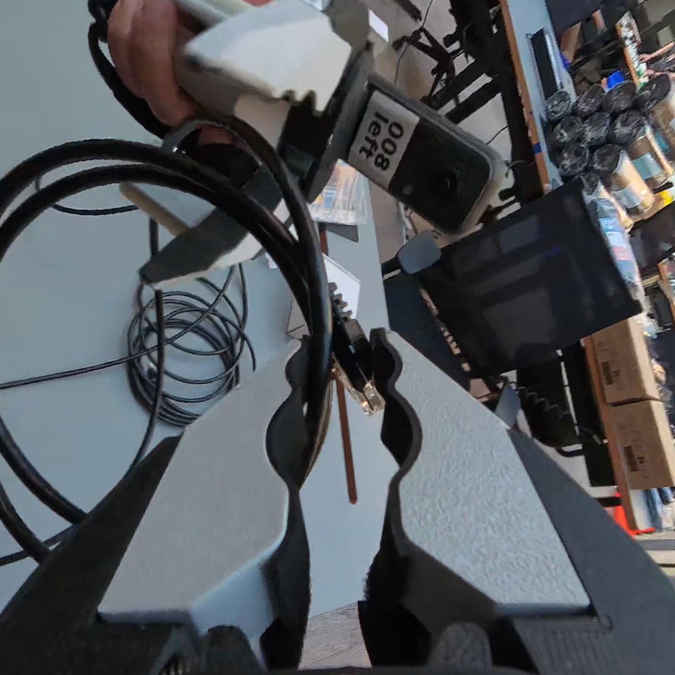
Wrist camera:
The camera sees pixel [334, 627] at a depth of 151.5 centimetres.
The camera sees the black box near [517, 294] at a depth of 146.4 centimetres.
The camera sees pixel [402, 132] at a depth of 24.6 centimetres.
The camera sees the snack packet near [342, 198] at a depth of 99.8 centimetres.
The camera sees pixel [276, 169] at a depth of 14.6 centimetres.
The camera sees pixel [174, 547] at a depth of 7.0 centimetres.
